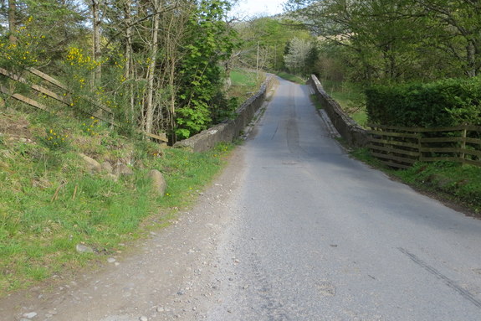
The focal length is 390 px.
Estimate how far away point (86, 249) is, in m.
4.74
